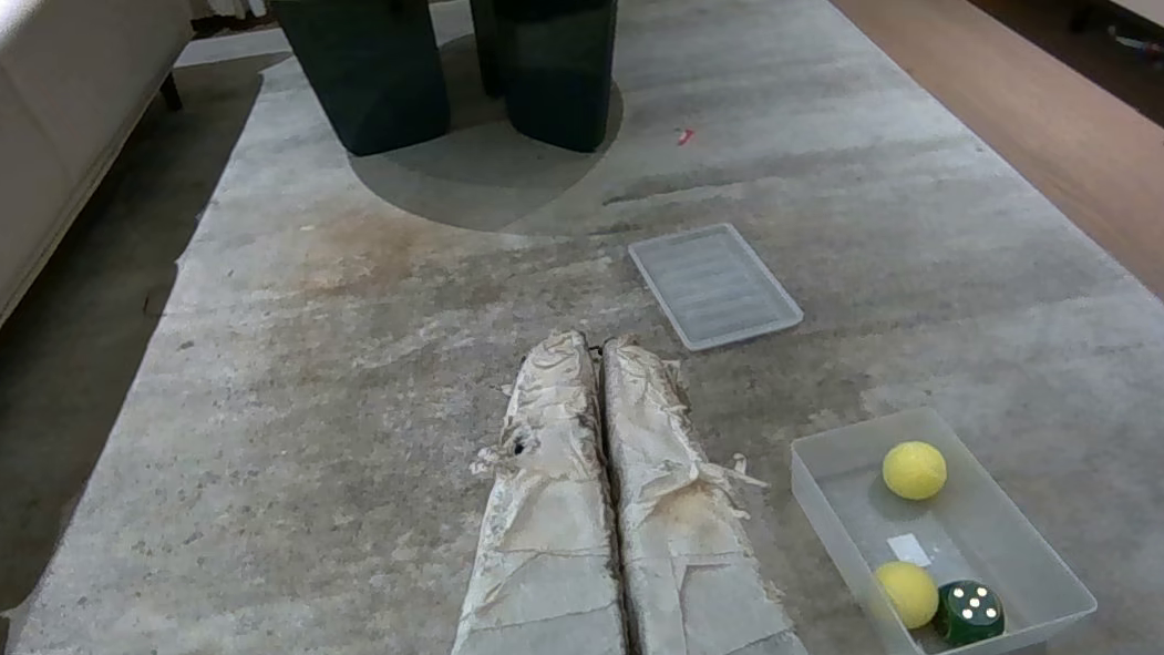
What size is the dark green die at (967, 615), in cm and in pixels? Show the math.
Physical size ≈ 5.8 cm
Opposite edges: (958, 581), (975, 643)
Size in the image = √((975 − 958)² + (643 − 581)²) = 64 px
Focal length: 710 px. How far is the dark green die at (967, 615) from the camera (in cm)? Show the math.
Depth = focal length × physical size / size in the image = 710 × 5.8 / 64 = 64.3 cm
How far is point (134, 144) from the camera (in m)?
1.731
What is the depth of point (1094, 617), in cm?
70.6
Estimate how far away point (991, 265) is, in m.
1.081
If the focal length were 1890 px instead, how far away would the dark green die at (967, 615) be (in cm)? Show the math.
Depth = focal length × physical size / size in the image = 1890 × 5.8 / 64 = 171.3 cm
